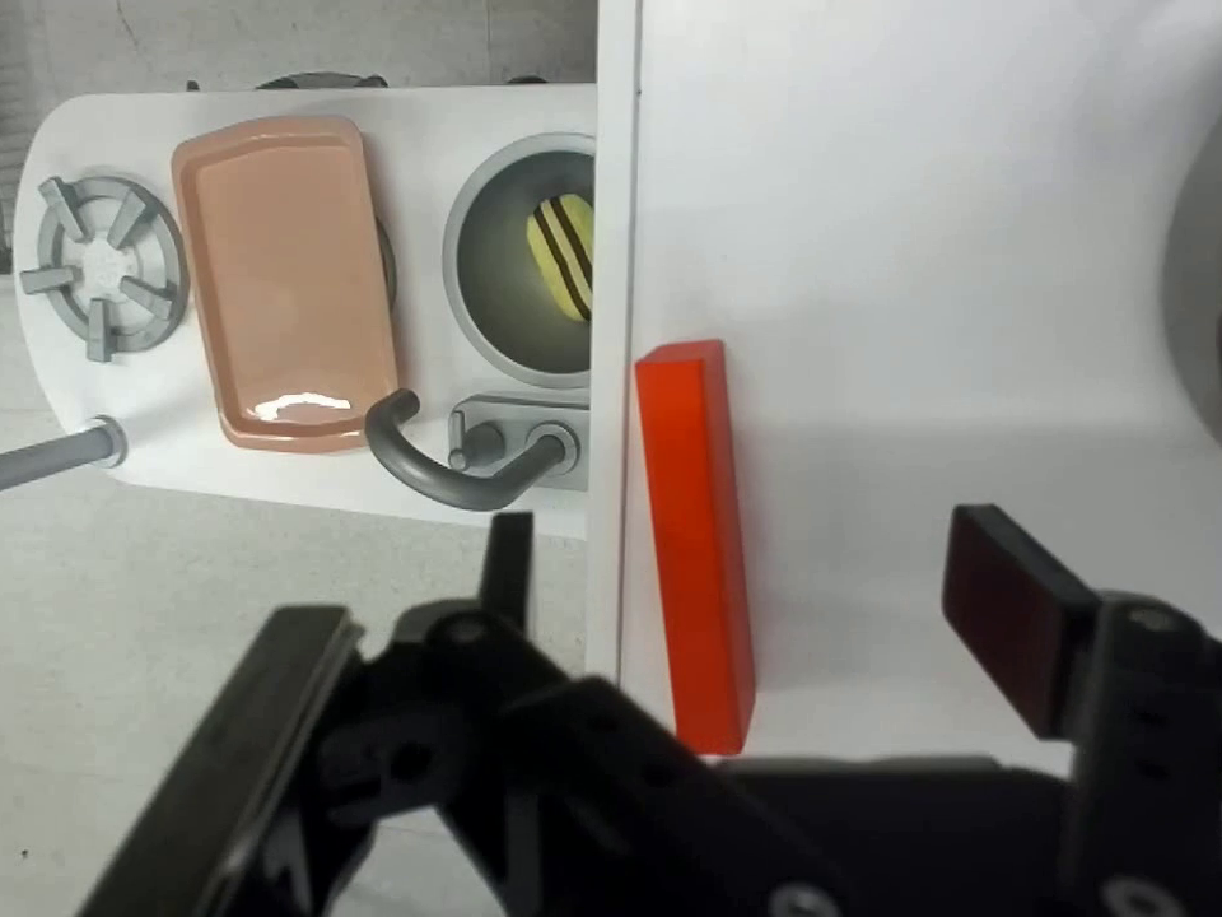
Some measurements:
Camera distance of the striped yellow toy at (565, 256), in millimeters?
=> It's 639 mm away.
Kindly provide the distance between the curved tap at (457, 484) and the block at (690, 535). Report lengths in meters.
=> 0.32 m
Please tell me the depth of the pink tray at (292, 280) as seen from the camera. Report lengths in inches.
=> Approximately 26 in.
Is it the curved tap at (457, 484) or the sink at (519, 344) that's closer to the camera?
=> I'd say the curved tap.
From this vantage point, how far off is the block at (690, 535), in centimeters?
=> Roughly 20 cm.
